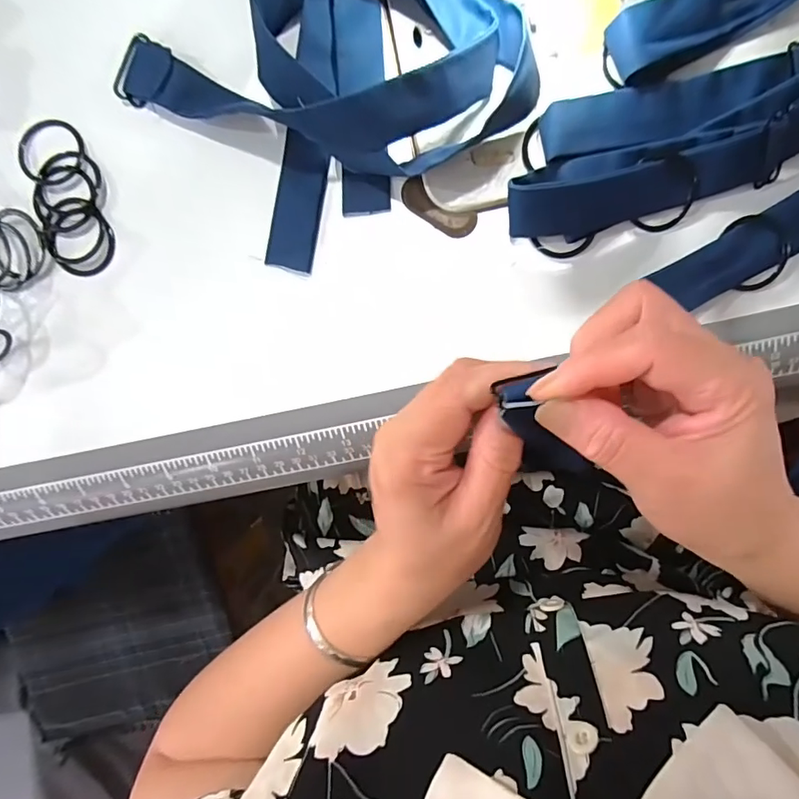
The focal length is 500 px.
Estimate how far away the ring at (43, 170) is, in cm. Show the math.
Opposite edges: (18, 163), (82, 136)
Physical size ≈ 3.6 cm
Apparent size = √((82 − 18)² + (163 − 136)²) = 69 px
Distance = focal length × physical size ÷ apparent size = 500 × 3.6 ÷ 69 = 26.1 cm
